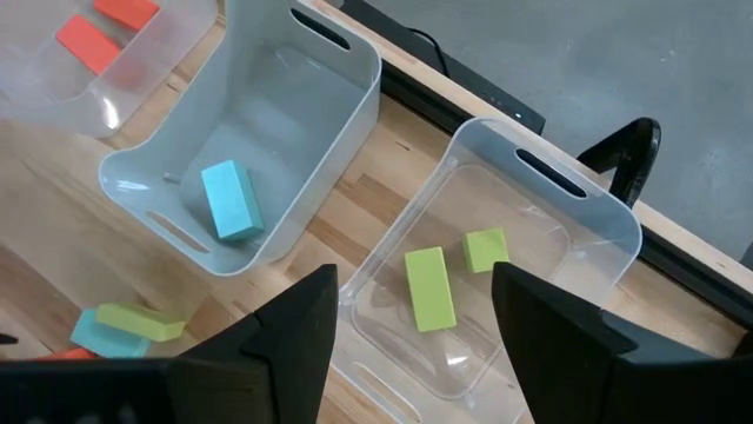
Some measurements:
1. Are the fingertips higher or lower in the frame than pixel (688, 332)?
In the frame, the fingertips appear higher than pixel (688, 332).
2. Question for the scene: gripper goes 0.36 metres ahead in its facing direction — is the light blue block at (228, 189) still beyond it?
no
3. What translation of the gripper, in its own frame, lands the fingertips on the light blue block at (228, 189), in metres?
It's 0.139 metres to the left, 0.036 metres down and 0.205 metres forward in the gripper's frame.
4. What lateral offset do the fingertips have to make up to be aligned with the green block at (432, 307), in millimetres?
25 millimetres to the right.
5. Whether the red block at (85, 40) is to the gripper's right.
no
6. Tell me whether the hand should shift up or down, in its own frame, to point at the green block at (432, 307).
In gripper coordinates, pointing straight at the green block at (432, 307) requires the gripper to move down.
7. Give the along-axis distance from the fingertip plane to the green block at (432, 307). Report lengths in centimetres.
It's 14.8 centimetres.
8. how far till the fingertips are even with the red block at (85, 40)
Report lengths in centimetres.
Still 28.0 centimetres.
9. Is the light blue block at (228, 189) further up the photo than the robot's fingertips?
Yes.
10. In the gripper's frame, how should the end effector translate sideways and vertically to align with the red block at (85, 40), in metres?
The sideways and vertical offset from the gripper's axis to the red block at (85, 40) is 0.283 metres to the left and 0.082 metres up.
